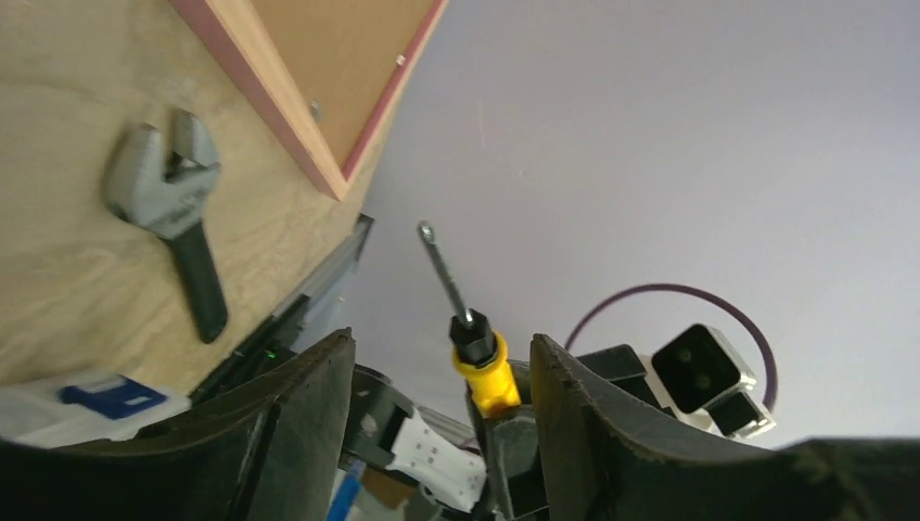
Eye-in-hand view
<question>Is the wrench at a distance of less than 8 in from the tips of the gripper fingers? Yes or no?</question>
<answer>yes</answer>
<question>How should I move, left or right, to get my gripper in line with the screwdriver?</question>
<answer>In the photo, the screwdriver is found to the right of the gripper.</answer>
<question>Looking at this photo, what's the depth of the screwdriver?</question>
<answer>From the viewpoint of this photo, the screwdriver is 6 in away.</answer>
